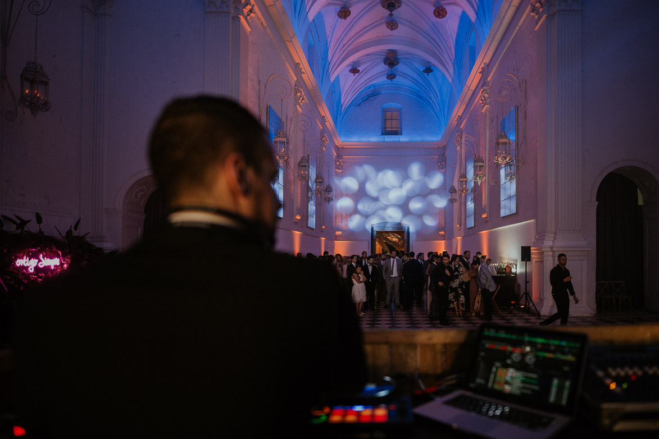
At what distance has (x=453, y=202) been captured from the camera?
20141mm

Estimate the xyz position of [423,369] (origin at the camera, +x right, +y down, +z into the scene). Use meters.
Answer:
(0.45, 0.72, 2.07)

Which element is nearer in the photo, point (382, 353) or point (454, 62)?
point (382, 353)

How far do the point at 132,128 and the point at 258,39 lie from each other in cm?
389

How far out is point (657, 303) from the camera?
9508mm

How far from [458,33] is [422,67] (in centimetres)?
485

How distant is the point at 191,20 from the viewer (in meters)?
9.45

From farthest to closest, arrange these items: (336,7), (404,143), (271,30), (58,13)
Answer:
(404,143) → (336,7) → (271,30) → (58,13)

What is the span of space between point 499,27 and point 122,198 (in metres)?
11.2

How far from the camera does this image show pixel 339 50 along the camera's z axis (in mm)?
20516

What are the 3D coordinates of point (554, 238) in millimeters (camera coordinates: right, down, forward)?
(4898, 409, 9367)

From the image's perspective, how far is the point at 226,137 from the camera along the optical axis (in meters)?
0.96

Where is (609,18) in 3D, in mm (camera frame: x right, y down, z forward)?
(6176, -4425, 9492)

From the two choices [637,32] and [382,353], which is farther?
[637,32]

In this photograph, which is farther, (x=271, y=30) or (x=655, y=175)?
(x=271, y=30)

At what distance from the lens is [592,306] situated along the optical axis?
921 centimetres

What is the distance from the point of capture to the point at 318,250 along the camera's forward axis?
20.2 metres

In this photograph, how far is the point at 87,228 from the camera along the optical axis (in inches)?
362

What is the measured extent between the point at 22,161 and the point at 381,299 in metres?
10.2

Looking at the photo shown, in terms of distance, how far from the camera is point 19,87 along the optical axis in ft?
22.5

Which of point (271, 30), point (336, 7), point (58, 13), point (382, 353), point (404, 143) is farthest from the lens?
point (404, 143)

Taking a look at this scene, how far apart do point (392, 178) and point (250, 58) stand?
16.8 meters

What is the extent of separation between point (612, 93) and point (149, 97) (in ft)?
33.4
